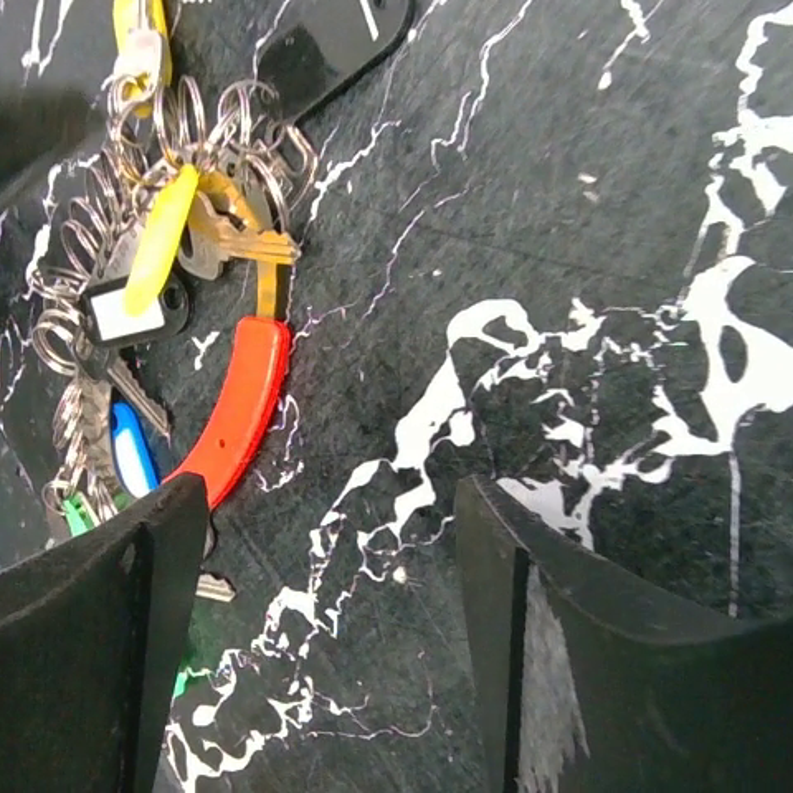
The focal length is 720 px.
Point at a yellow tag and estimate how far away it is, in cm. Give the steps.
Pixel: (159, 240)
Endpoints: (135, 316), (185, 164)
Size in pixels = √((185 - 135)² + (316 - 164)²) = 160 px
Physical size ≈ 4.8 cm
Depth = focal length · physical size / size in pixels = 720 · 4.8 / 160 = 21.6 cm
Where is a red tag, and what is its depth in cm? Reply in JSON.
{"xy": [233, 413], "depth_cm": 20.3}
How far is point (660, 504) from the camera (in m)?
0.138
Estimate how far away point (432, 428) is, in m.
0.170
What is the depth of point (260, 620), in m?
0.219
